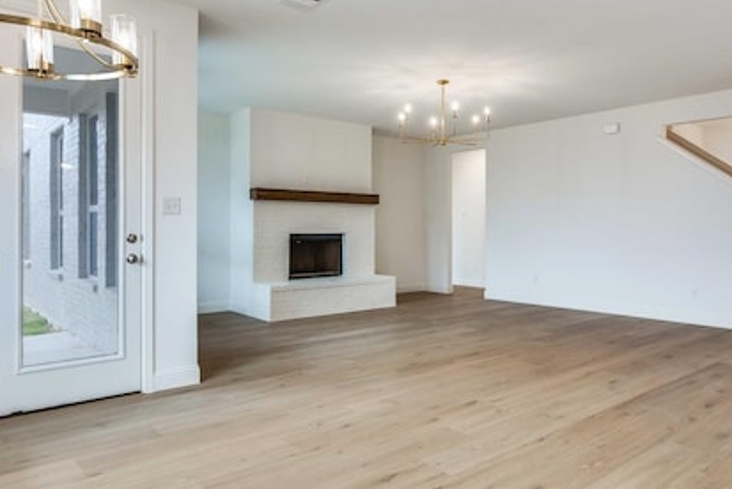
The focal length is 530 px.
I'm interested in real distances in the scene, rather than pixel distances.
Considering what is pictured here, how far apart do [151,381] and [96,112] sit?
180cm

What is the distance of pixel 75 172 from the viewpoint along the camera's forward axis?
3.47m

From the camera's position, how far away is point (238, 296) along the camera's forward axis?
23.5ft

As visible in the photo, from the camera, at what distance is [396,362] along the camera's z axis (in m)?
4.39

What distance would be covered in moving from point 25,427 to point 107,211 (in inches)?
51.6

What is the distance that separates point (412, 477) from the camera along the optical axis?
95.2 inches

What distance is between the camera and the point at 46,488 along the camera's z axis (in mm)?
2429

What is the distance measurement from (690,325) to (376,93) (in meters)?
4.39

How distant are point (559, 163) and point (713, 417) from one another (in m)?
4.60

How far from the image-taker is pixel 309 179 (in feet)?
23.9

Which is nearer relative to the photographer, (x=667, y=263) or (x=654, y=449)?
(x=654, y=449)

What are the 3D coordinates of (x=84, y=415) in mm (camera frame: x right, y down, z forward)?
(-1634, 991, 3294)

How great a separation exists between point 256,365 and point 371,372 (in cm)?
96

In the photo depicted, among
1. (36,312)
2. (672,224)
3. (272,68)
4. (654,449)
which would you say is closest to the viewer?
(654,449)

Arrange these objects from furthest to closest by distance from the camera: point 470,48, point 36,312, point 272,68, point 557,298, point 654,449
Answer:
point 557,298 → point 272,68 → point 470,48 → point 36,312 → point 654,449

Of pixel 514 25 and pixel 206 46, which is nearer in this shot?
pixel 514 25

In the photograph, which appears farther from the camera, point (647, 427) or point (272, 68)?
point (272, 68)

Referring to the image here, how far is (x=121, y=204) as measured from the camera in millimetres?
3555

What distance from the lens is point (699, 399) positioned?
3313mm

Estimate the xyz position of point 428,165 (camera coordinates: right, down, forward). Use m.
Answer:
(1.11, -1.40, 9.13)

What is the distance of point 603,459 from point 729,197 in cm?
437

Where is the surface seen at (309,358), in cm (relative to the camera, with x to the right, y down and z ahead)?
(-46, 96, 457)

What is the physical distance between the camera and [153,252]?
3671 mm
